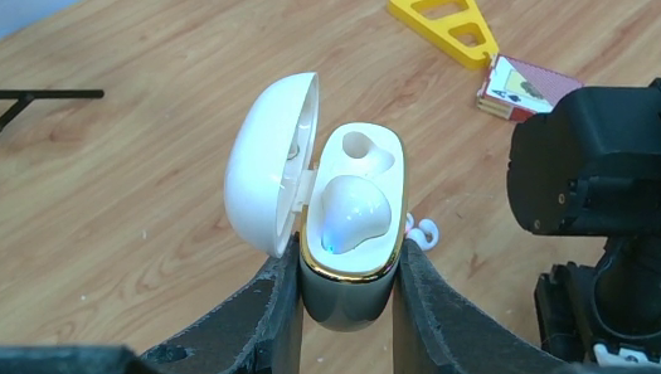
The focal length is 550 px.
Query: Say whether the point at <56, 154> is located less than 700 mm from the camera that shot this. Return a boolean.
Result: true
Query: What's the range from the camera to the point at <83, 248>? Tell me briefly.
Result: Looks like 438 mm.
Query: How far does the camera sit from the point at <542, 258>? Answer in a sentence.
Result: It's 439 mm away.
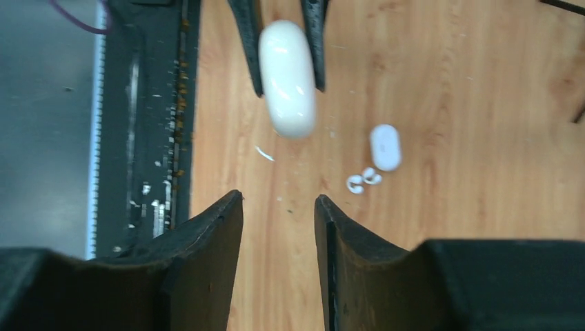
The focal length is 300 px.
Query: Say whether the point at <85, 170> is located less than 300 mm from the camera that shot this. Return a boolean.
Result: false
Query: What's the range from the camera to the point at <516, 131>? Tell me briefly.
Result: Looks like 435 mm.
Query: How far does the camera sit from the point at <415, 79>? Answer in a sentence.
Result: It's 441 mm away.
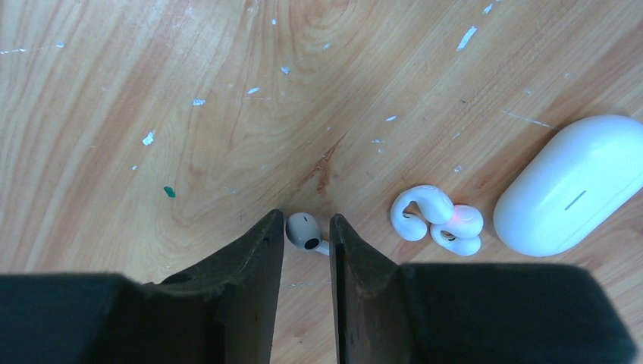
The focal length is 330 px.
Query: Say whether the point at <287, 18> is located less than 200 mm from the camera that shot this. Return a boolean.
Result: true
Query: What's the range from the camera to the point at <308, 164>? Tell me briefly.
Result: Looks like 139 mm.
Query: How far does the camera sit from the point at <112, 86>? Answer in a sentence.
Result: It's 117 mm away.
